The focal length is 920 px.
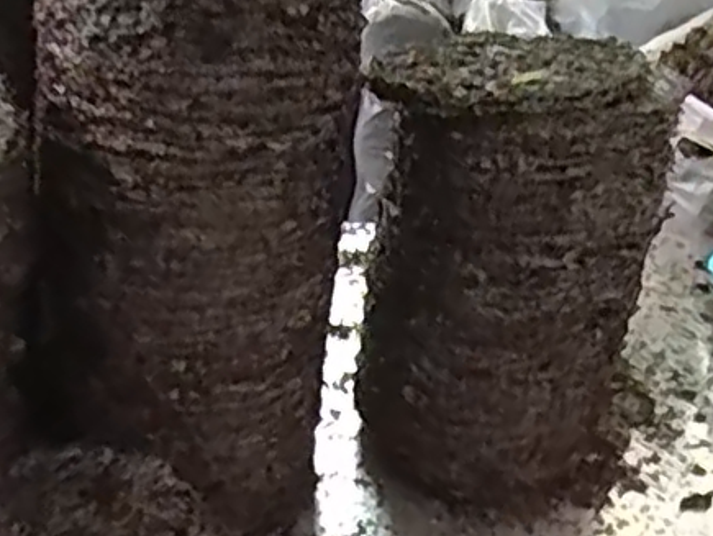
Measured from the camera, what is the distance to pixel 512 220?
2.003 ft

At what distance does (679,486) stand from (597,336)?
15.6 cm

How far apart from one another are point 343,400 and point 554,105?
36.8 centimetres

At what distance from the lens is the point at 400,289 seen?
2.246 ft

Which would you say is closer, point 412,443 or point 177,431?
point 177,431

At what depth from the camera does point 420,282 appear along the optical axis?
2.177 ft

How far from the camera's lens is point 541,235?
2.011 ft

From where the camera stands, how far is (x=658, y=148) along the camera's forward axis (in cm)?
61.7

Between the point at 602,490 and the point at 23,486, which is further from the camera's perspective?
the point at 602,490

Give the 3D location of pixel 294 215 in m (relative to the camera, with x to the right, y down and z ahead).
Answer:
(-0.039, -0.033, 0.585)

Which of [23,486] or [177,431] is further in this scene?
[177,431]

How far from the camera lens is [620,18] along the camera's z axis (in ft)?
4.57

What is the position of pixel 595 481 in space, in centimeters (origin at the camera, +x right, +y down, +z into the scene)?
(19.0, 16.9, 72.8)

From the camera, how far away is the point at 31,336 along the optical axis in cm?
64.9

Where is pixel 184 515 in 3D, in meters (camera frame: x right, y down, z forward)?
(-0.099, 0.143, 0.541)

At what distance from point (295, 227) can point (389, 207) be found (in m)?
0.12

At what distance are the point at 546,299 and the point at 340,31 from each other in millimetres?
229

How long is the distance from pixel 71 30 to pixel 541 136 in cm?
29.1

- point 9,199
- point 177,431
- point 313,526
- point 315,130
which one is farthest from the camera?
point 313,526

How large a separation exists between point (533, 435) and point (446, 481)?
0.07m

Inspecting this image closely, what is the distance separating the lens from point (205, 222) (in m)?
0.56

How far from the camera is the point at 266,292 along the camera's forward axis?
0.60 m

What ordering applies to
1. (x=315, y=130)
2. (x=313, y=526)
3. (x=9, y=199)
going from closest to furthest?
(x=9, y=199) < (x=315, y=130) < (x=313, y=526)
